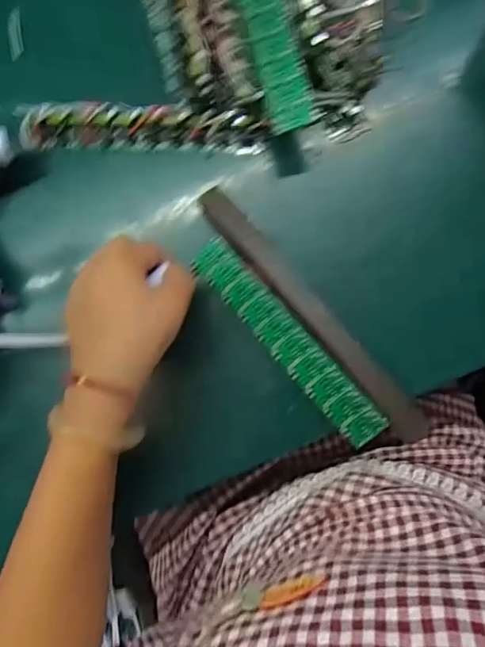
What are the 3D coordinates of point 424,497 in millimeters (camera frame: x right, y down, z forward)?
(143, 136, 352)

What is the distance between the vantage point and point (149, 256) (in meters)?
0.32

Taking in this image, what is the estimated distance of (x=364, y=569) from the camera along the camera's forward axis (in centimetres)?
24.4

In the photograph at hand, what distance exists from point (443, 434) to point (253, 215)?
0.28 meters

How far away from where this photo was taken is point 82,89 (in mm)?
473

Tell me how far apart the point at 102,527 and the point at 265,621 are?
0.13 m

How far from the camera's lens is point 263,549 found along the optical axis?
35.6cm

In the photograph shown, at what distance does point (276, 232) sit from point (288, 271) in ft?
0.10

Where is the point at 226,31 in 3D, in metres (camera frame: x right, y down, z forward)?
(-0.012, -0.213, 0.328)

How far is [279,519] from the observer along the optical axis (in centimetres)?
37.6

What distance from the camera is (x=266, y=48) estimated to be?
0.33m

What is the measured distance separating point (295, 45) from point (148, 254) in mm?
183

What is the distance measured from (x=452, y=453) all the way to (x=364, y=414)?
15.0 centimetres

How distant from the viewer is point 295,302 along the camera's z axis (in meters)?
0.33

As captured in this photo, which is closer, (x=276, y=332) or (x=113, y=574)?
(x=276, y=332)

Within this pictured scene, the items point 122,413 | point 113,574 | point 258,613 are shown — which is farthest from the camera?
point 113,574

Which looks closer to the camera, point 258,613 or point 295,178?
point 258,613

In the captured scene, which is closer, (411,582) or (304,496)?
(411,582)

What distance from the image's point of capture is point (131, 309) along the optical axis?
0.922ft

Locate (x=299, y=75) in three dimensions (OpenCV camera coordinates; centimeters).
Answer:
(4.1, -17.7, 32.0)

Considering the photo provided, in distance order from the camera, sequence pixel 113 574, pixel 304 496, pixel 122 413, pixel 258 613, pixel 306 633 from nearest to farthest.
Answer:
pixel 306 633
pixel 258 613
pixel 122 413
pixel 304 496
pixel 113 574

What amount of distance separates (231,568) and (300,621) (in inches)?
6.63

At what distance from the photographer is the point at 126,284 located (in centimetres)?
28.3
